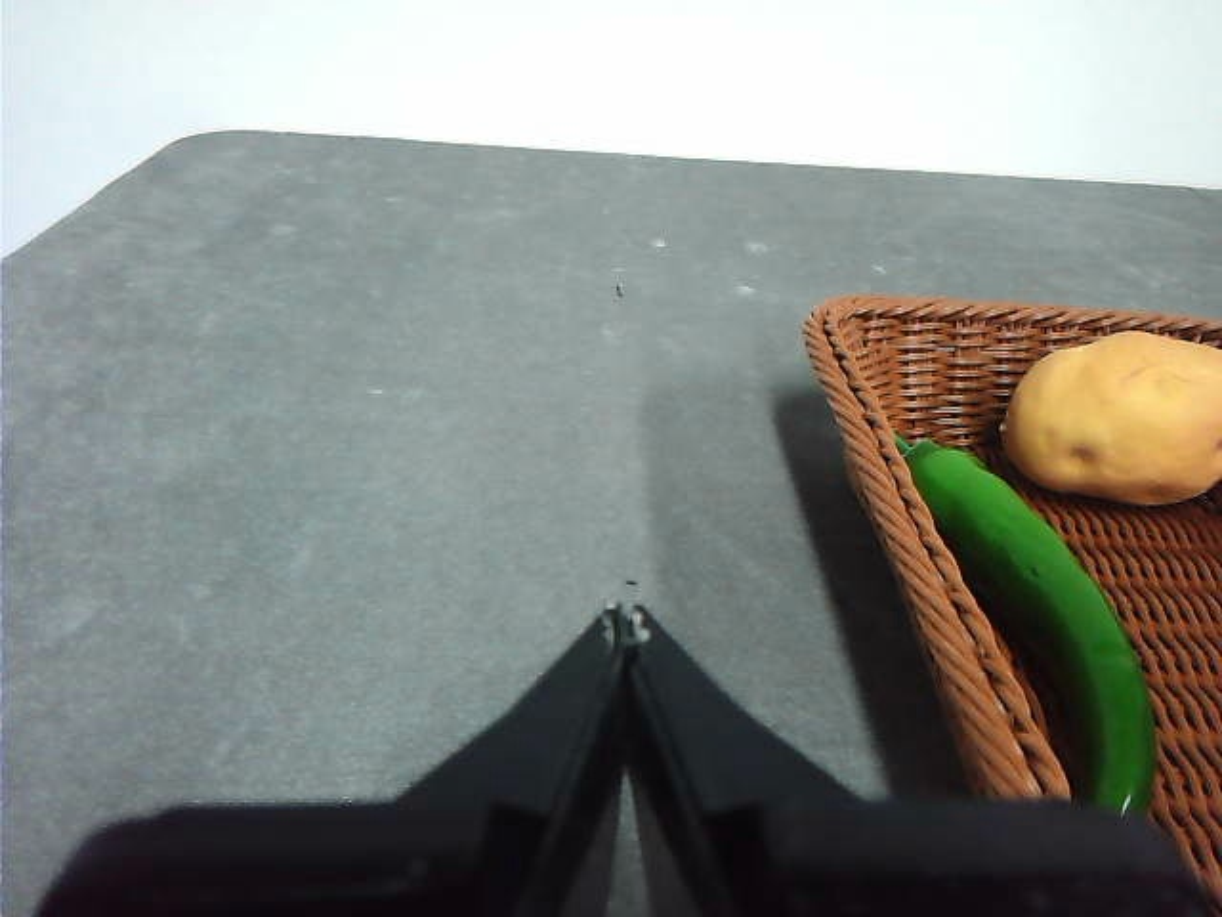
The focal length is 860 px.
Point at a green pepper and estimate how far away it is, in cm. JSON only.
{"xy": [1041, 602], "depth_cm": 25.6}
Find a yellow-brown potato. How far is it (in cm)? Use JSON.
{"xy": [1117, 419], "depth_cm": 30.6}
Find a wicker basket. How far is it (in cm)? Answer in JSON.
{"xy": [898, 480], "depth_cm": 25.5}
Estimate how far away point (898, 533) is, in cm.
23.7
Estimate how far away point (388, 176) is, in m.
0.644
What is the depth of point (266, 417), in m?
0.369
